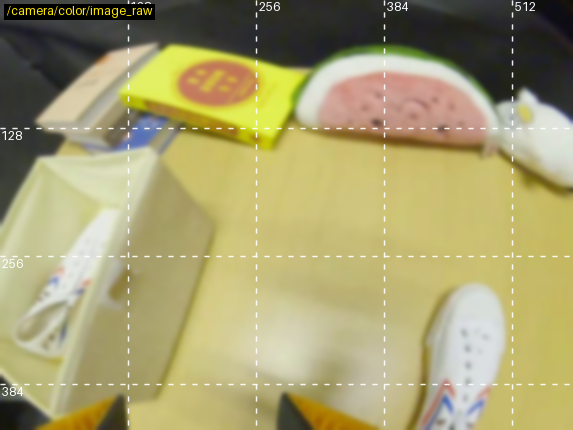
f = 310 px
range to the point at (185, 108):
0.41 meters
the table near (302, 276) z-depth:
0.34 meters
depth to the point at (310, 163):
0.43 meters
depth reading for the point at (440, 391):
0.22 meters
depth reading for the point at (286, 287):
0.33 meters
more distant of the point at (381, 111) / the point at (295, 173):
the point at (295, 173)
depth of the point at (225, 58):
0.46 meters
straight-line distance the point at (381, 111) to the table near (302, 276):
0.26 meters
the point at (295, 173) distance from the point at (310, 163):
0.03 meters
